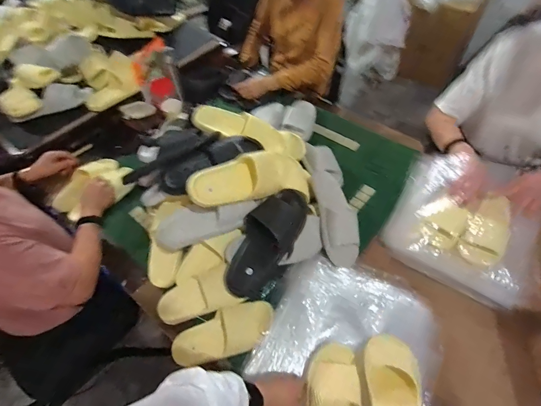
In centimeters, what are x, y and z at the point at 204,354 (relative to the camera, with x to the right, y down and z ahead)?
(-14.4, 33.3, 70.0)

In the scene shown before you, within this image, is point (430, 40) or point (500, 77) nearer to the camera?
point (500, 77)

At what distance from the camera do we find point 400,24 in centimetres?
167.8

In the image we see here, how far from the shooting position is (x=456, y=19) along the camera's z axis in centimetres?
180.9

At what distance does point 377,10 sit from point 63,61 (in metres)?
1.47

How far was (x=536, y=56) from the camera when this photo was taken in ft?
2.60

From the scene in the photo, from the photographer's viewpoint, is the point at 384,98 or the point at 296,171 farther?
the point at 384,98

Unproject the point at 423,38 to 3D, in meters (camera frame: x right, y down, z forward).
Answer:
(0.929, -0.998, 1.935)

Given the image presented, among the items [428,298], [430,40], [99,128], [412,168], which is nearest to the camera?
[428,298]

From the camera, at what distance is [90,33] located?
1.15 meters

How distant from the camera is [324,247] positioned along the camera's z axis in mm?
790

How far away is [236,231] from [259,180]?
0.452 feet

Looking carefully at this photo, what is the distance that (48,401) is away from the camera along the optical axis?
88.8cm

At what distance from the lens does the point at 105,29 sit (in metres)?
1.16

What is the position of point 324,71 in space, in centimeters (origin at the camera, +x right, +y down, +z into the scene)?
(20.2, -49.8, 120.4)

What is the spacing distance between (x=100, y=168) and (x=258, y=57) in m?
0.87

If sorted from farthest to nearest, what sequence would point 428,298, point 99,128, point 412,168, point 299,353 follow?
1. point 99,128
2. point 412,168
3. point 428,298
4. point 299,353

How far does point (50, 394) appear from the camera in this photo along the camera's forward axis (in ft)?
2.91

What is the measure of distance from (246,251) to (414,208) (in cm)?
46.9

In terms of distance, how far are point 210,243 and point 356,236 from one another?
0.36m

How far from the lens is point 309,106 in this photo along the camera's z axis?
111.6 centimetres

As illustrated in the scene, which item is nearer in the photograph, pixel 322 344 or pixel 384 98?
pixel 322 344

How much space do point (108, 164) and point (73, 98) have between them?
10.33 inches
